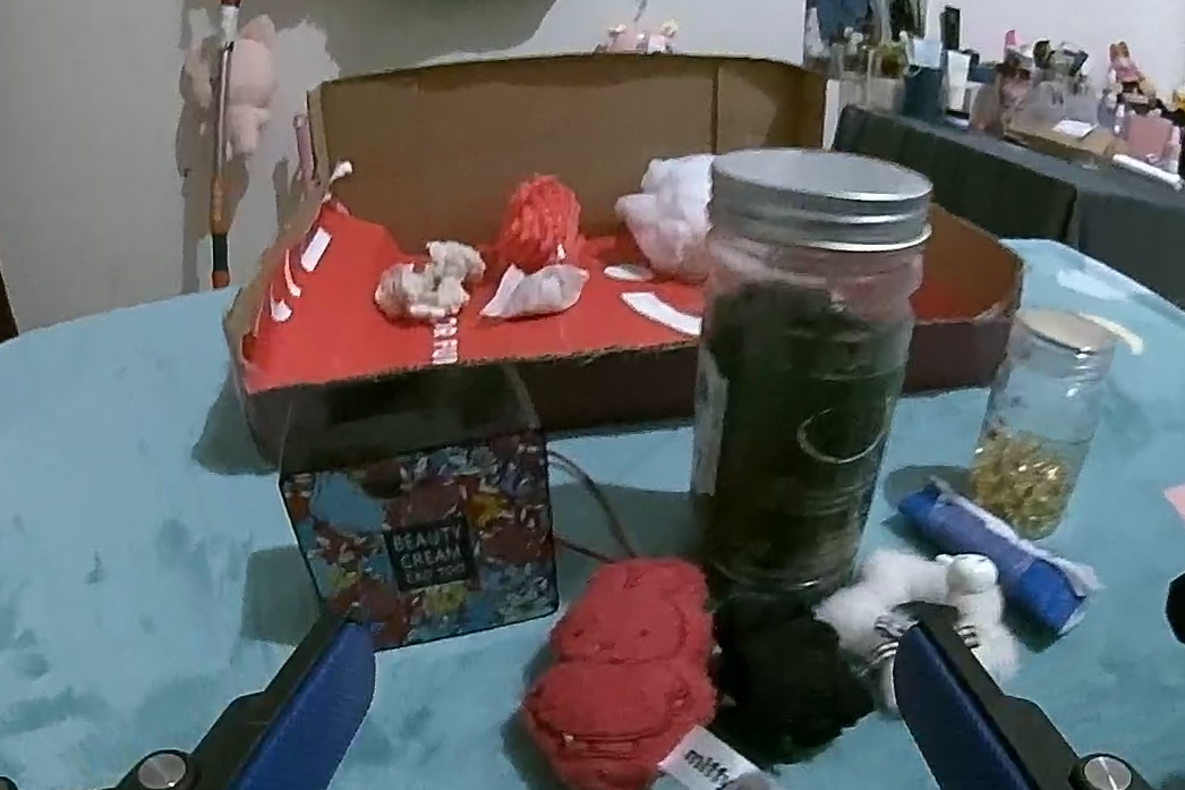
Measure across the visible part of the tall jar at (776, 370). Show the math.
Real size: about 5.4 cm
Edge pixels: (698, 364), (902, 381)
Apparent size = sqrt((902 - 698)^2 + (381 - 364)^2) = 205 px
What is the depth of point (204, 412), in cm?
30.4
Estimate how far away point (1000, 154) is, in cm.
90.2
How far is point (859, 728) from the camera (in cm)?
16.8
